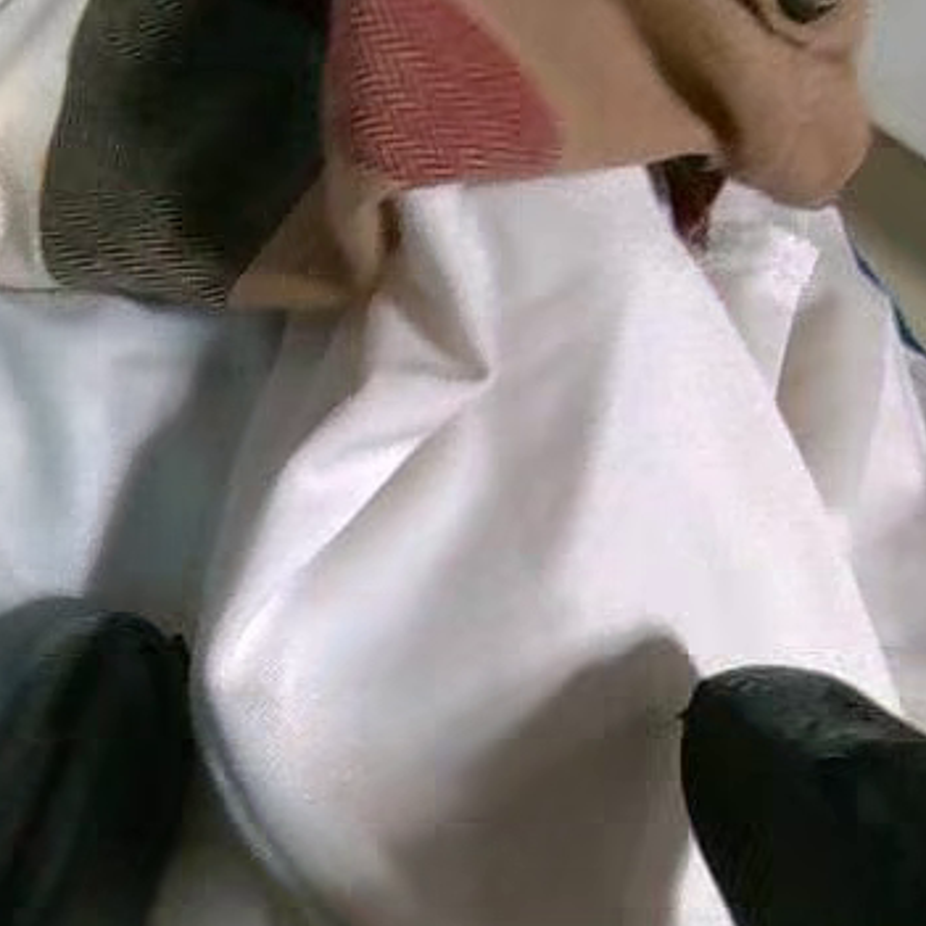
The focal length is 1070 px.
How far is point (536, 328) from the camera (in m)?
0.106
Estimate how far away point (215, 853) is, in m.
0.096
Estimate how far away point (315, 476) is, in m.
0.095
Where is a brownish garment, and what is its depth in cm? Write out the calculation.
Location: (249, 122)
Endpoints: (54, 142), (866, 142)
Size in pixels = 866 - 54 = 812 px
Real size ≈ 9.1 cm
Depth = focal length · real size / size in pixels = 1070 · 9.1 / 812 = 12.0 cm
